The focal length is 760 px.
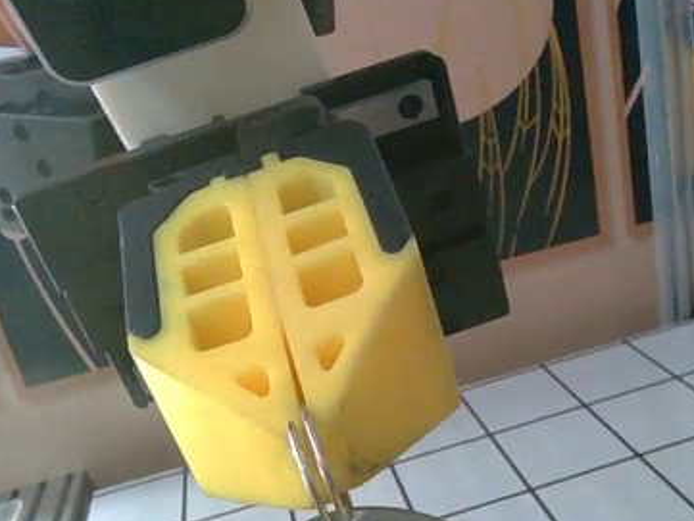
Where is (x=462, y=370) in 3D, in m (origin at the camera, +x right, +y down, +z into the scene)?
(0.135, 0.128, 0.880)

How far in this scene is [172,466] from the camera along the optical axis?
84.0 cm

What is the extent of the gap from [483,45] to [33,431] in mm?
627

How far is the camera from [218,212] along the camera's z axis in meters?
0.14

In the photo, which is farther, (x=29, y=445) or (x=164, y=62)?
(x=29, y=445)

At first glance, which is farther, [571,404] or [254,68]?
[571,404]

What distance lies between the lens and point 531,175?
843mm

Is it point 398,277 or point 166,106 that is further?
point 166,106

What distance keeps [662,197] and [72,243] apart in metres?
0.81

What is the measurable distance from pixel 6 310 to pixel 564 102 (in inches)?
24.55

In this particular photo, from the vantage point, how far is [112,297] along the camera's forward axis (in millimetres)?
176

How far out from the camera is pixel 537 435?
0.70 meters

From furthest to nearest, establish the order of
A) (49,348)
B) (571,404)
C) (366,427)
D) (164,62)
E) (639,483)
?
(49,348), (571,404), (639,483), (164,62), (366,427)

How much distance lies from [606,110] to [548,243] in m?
0.16

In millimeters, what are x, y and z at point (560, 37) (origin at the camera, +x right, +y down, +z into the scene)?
(226, -235, 810)

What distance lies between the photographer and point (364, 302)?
11.9cm

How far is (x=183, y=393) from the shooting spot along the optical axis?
0.386 ft

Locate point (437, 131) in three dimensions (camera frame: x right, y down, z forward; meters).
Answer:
(0.022, -0.031, 0.184)

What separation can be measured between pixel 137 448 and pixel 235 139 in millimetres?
735

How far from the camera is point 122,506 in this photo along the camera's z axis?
2.448ft

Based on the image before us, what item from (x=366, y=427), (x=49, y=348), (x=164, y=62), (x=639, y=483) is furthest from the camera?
(x=49, y=348)

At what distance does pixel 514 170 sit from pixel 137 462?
527mm

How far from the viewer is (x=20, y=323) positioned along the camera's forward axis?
778mm
